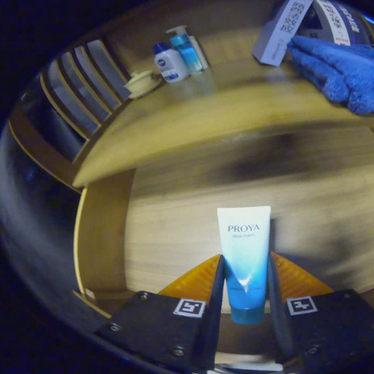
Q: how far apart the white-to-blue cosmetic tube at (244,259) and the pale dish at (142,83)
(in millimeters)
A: approximately 412mm
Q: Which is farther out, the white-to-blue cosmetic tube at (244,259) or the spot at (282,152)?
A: the spot at (282,152)
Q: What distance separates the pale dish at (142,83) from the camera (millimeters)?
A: approximately 306mm
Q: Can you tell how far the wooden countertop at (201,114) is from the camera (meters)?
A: approximately 0.163m
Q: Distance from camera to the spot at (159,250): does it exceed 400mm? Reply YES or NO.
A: NO
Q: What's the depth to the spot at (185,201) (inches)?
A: approximately 10.3in
